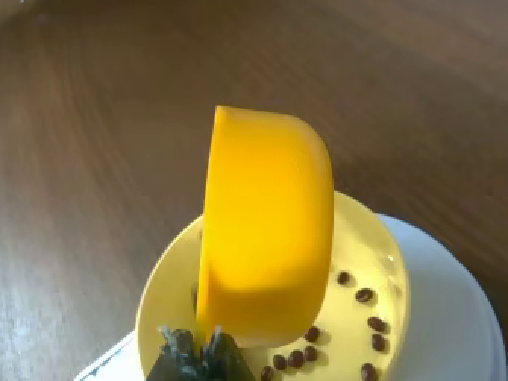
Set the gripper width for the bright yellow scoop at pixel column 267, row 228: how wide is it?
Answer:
Approximately 0.030 m.
